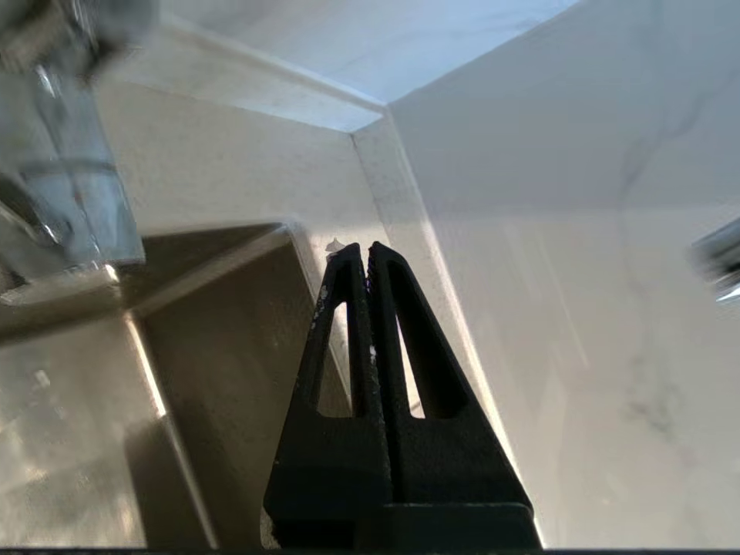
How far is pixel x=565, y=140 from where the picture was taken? 0.486m.
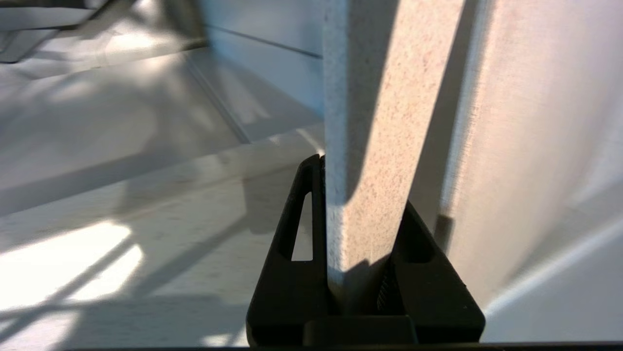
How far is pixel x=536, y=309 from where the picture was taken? 0.276m.
